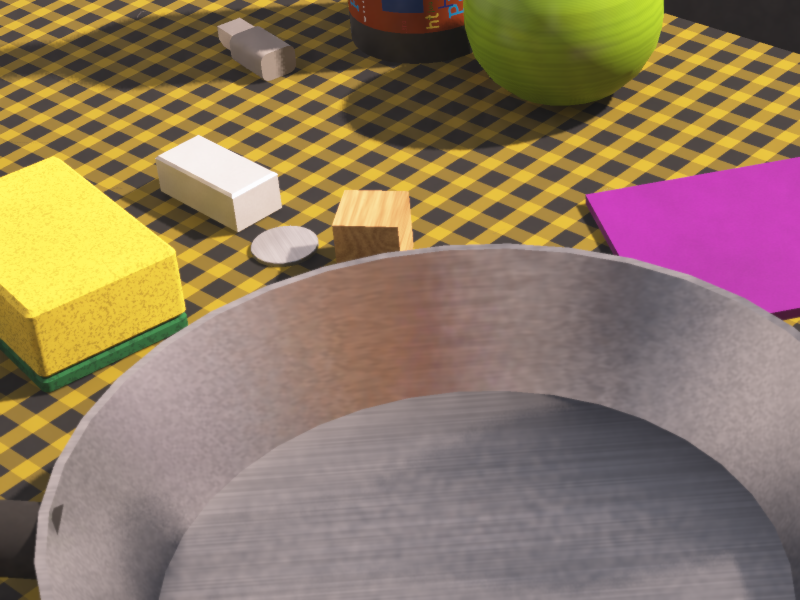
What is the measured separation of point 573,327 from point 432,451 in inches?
2.48

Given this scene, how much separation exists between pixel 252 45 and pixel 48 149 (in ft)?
0.339

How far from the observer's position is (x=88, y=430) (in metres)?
0.545

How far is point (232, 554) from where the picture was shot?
1.818 ft

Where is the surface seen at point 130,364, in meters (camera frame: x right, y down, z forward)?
(-0.095, 0.023, 0.645)

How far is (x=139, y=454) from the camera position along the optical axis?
1.831 feet

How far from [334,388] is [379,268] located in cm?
4.2

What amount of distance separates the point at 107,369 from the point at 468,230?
0.149 m

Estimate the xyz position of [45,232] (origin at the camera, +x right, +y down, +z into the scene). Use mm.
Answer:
(-127, -24, 655)

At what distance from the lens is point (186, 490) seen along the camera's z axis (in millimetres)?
569

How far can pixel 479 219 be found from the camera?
704mm

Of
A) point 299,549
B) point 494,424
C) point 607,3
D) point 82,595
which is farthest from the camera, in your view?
point 607,3

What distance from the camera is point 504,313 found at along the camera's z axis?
1.991ft

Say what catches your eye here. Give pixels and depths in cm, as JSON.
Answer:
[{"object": "coin", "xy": [284, 246], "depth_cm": 69.6}, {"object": "plug", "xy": [257, 49], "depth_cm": 80.7}]

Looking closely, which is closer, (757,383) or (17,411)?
(757,383)

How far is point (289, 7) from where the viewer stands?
34.24 inches

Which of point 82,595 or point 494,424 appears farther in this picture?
point 494,424

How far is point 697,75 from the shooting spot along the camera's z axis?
30.86 inches
